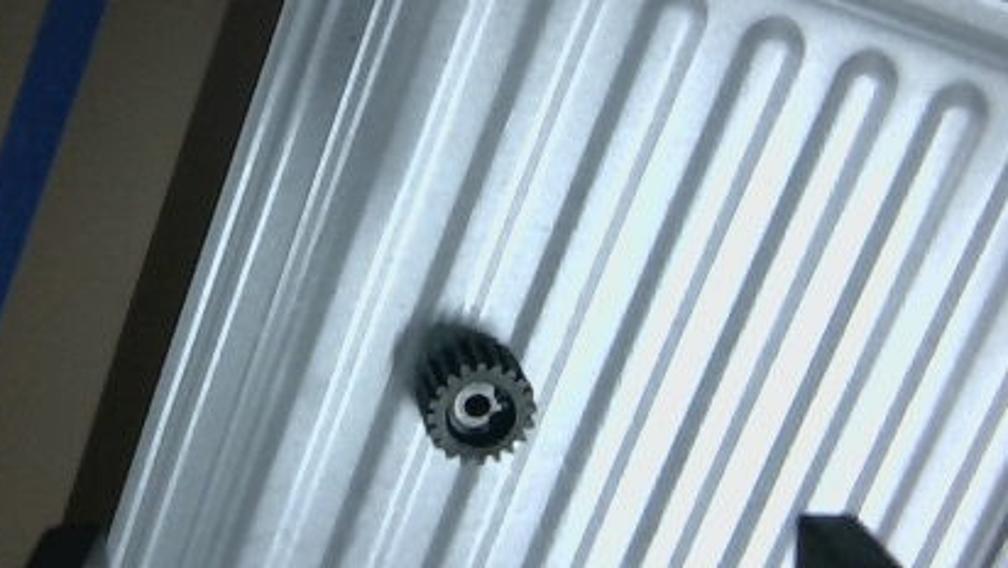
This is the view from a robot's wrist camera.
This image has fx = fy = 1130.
Q1. Looking at the picture, what's the actual width of the small dark bearing gear near [478, 395]?
A1. Approx. 2.0 cm

Q2. distance camera the small dark bearing gear near [478, 395]
A2. Approx. 21.5 cm

